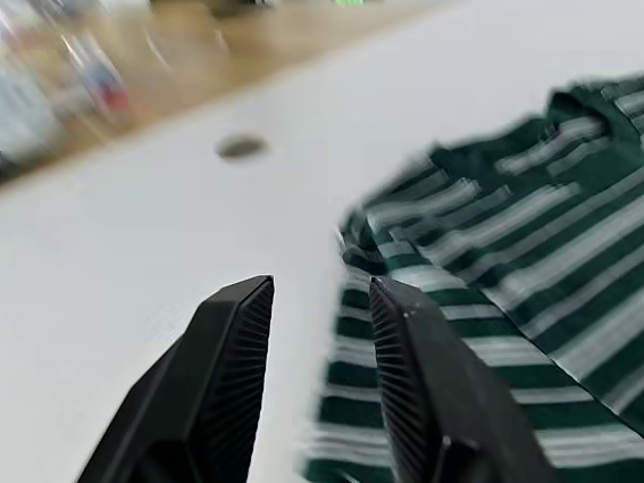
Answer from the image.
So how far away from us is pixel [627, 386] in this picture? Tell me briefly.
The camera is 4.8 inches from pixel [627, 386].
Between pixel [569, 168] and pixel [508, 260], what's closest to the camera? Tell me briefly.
That's pixel [508, 260].
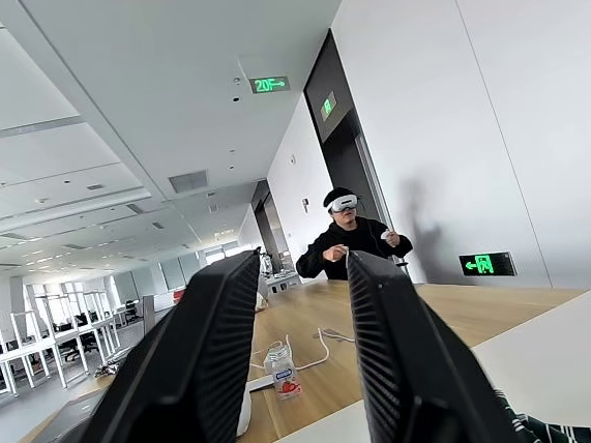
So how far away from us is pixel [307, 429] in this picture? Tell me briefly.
The camera is 16.5 inches from pixel [307, 429].
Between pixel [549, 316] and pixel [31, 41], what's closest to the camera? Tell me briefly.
That's pixel [549, 316].
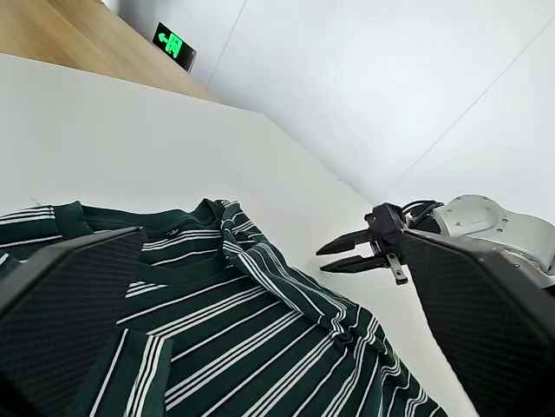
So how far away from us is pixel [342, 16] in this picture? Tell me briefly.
The camera is 31.5 inches from pixel [342, 16].
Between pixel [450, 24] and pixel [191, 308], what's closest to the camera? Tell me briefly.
That's pixel [191, 308].
